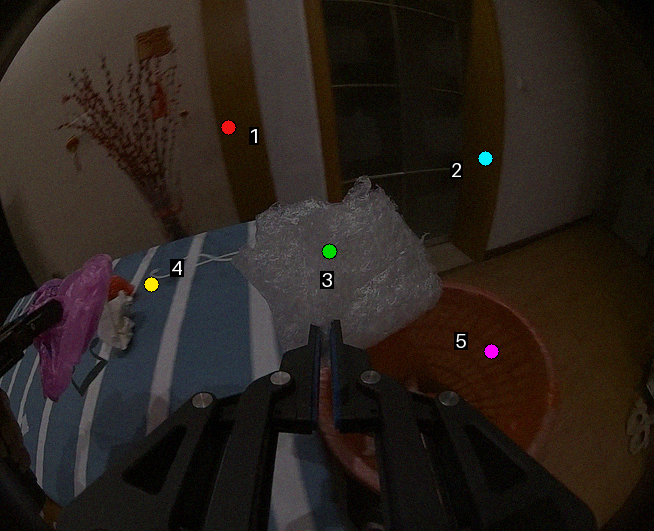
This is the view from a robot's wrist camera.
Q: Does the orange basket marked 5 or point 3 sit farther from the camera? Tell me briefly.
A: It would be the orange basket marked 5.
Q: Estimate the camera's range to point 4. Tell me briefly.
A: Looks like 14.8 inches.
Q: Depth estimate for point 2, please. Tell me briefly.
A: About 44.2 inches.
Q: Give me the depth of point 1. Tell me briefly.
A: 28.4 inches from the camera.
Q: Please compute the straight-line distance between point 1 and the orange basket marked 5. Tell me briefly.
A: That's roughly 36.8 inches.
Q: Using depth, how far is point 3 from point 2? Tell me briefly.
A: Estimated: 57.5 inches.
